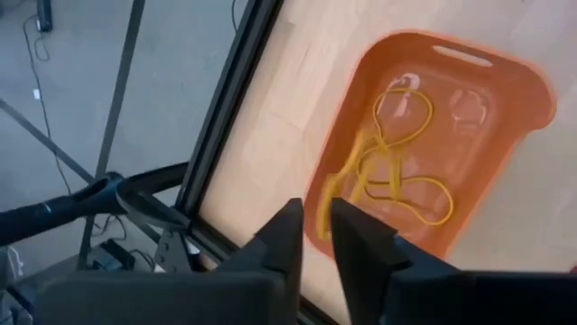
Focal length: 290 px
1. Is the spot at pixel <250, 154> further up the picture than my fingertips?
yes
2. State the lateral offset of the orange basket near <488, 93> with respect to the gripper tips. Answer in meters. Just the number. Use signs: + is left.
-0.121
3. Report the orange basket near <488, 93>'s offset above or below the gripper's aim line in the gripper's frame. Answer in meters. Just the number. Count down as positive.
-0.035
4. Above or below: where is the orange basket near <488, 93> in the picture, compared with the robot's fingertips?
above
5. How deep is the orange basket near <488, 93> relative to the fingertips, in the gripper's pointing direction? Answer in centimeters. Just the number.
10.3
